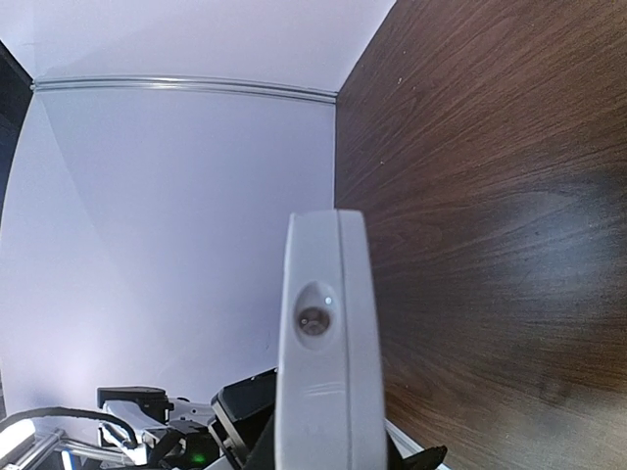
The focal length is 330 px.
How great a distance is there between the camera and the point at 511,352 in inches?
9.47

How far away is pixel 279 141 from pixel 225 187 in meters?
0.188

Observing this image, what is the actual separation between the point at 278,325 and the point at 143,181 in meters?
0.496

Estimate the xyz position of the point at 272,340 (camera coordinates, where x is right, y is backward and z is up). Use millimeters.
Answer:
(-111, -782, -262)

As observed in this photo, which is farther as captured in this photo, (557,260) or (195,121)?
(195,121)

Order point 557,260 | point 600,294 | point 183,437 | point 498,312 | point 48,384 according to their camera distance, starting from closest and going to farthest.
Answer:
point 600,294 < point 557,260 < point 183,437 < point 498,312 < point 48,384

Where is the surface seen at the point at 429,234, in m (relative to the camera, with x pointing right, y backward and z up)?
(0.136, -0.391, -0.002)

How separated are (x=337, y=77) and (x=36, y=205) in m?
0.885

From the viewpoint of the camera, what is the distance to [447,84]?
0.356 meters

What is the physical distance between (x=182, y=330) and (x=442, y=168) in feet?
2.208

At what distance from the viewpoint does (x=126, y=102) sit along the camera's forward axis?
2.503 feet

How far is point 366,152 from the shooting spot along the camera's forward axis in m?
0.611

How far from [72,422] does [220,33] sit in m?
1.049

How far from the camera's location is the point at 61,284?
0.667m

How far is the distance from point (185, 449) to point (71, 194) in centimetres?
76.9

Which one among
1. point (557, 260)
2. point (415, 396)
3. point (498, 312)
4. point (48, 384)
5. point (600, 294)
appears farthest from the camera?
point (48, 384)

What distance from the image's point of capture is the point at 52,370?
2.052ft

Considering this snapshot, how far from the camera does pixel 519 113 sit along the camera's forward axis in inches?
9.67

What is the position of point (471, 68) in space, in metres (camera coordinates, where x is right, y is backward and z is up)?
(0.169, -0.309, 0.182)

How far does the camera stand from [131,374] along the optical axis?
2.251ft

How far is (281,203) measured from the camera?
83.1 centimetres

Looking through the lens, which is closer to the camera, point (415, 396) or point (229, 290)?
point (415, 396)

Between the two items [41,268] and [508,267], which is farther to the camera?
[41,268]
